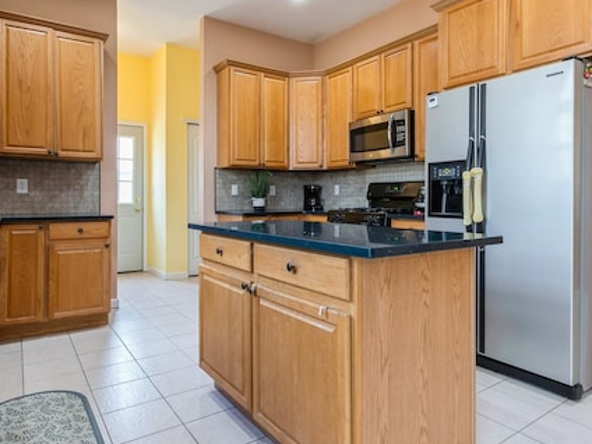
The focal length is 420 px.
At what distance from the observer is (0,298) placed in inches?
116

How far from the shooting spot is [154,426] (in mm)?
1952

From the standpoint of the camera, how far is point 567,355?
2205mm

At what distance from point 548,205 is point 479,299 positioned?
27.0 inches

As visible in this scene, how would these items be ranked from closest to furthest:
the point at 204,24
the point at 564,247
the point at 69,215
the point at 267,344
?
the point at 267,344
the point at 564,247
the point at 69,215
the point at 204,24

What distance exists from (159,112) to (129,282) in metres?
2.26

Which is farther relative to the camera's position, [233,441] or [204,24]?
[204,24]

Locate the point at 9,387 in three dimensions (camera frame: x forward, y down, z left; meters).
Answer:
(2.32, 0.92, 1.59)

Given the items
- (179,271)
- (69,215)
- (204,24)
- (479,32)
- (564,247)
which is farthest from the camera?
(179,271)

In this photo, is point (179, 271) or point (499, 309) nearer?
point (499, 309)

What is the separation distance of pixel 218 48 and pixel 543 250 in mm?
3778

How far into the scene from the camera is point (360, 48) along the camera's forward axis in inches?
185

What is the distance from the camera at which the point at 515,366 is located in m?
2.44

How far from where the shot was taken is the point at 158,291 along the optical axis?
15.7 ft

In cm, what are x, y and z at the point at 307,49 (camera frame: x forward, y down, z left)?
(530, -220, -15)

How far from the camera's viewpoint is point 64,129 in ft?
11.2

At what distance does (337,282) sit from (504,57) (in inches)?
84.0

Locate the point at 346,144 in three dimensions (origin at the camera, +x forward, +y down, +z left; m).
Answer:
(4.40, -0.82, -0.53)

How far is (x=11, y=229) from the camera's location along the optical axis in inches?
119

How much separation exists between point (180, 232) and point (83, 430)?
12.4ft

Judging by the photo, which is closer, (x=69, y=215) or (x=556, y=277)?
(x=556, y=277)

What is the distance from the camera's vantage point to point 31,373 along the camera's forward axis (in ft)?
8.26

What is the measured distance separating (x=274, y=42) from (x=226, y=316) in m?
3.97
